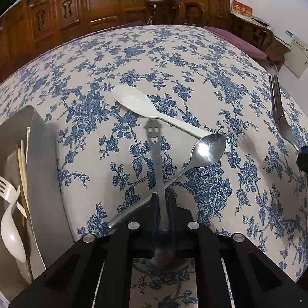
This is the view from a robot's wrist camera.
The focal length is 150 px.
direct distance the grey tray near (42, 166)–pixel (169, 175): 12.5 cm
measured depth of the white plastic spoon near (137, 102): 17.0 cm
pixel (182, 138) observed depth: 15.9 cm
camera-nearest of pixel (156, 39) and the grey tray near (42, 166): the grey tray near (42, 166)
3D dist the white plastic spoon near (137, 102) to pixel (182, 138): 7.0 cm
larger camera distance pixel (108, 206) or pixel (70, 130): pixel (70, 130)
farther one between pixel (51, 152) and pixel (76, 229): pixel (51, 152)
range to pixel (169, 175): 13.9 cm
